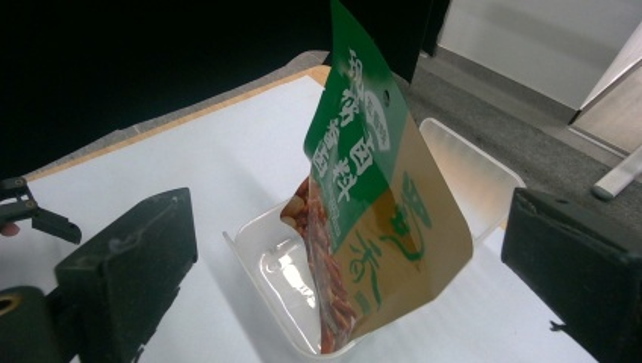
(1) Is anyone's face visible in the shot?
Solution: No, there's no face in view.
(2) Depth of the spot at pixel (200,162) from the viewer?
Solution: Estimated at 16.8 inches.
(3) Find the distance between the container @ (265,282) and the camera.
Solution: The camera is 12.7 inches from the container @ (265,282).
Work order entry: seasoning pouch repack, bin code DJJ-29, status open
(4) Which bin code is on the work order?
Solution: The bin code is DJJ-29.
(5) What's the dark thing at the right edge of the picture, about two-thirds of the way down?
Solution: It's a black gripper finger.
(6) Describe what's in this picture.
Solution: A green and tan food pouch with Chinese writing stands upright among clear plastic trays on a white table, with dark gripper fingers on either side.
